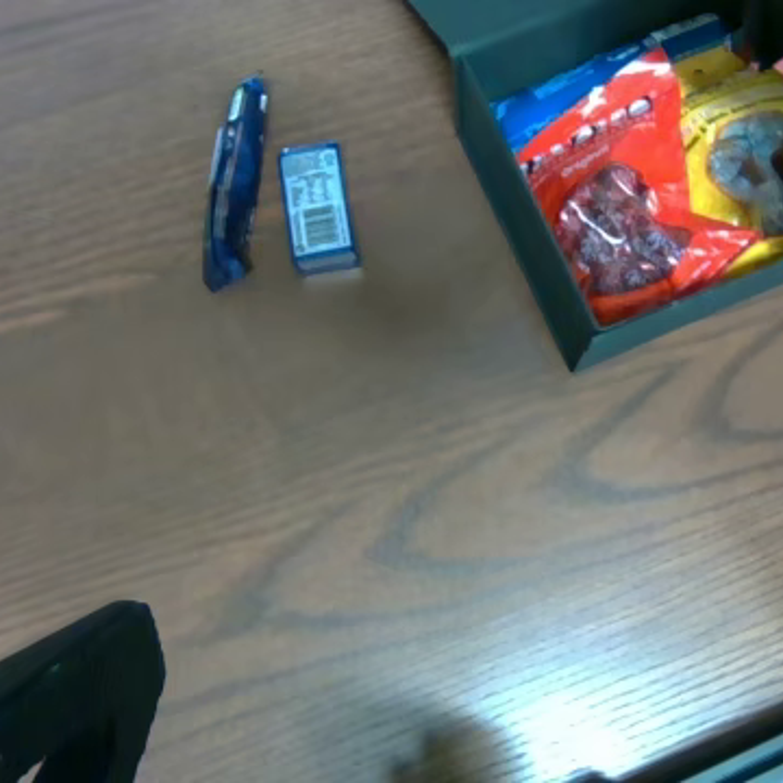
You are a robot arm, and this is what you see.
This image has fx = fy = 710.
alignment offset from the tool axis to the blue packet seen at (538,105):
right 37 millimetres / up 40 millimetres
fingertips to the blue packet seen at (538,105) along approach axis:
393 millimetres
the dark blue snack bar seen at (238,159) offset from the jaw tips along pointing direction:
387 millimetres
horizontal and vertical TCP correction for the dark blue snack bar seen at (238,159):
left 149 millimetres / up 9 millimetres
